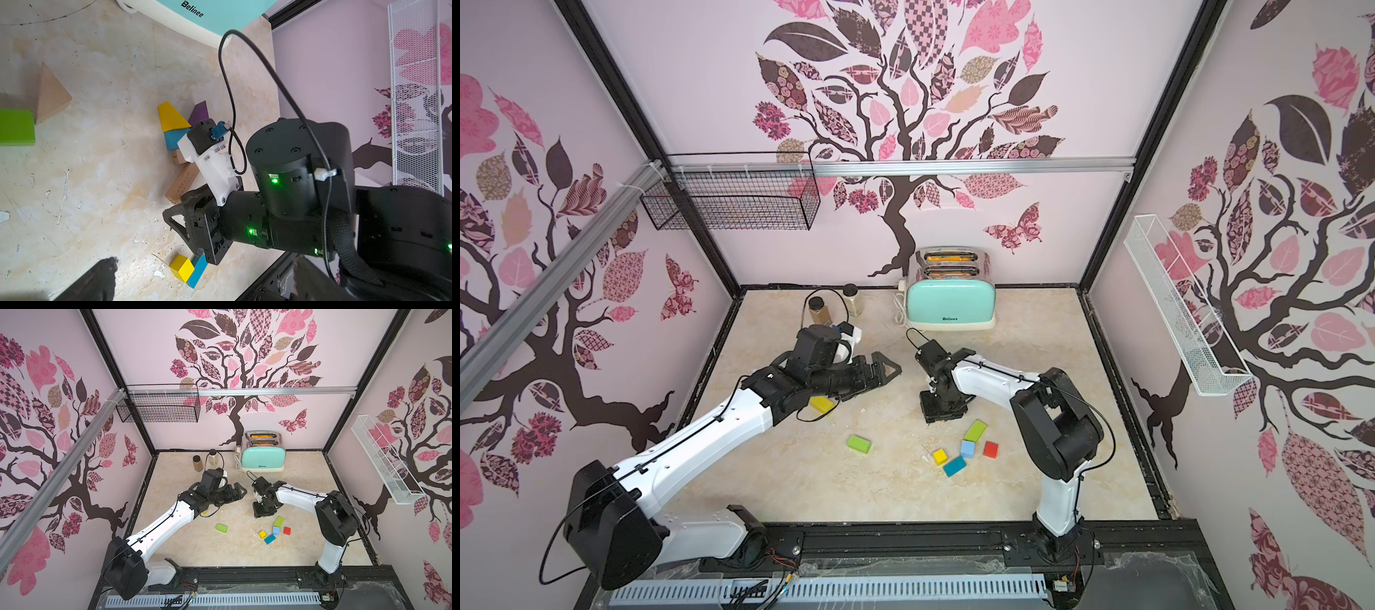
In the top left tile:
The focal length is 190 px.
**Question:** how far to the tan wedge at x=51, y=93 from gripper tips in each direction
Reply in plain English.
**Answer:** 6.0 inches to the left, 2.3 inches up and 5.6 inches forward, relative to the hand.

